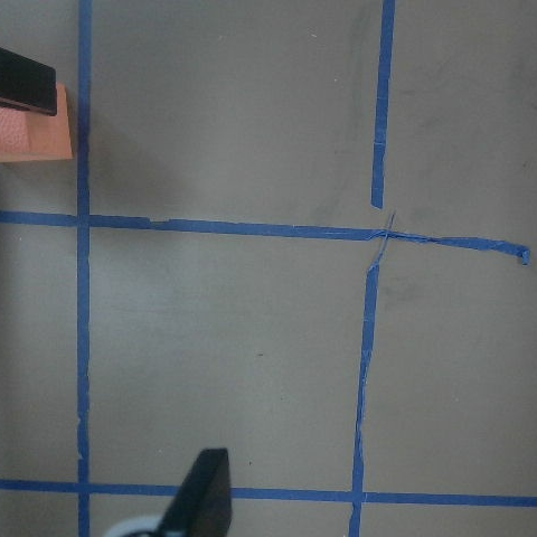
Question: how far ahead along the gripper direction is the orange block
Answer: About 213 millimeters.

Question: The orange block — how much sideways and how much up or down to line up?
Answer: I'd say 242 millimeters left and 131 millimeters up.

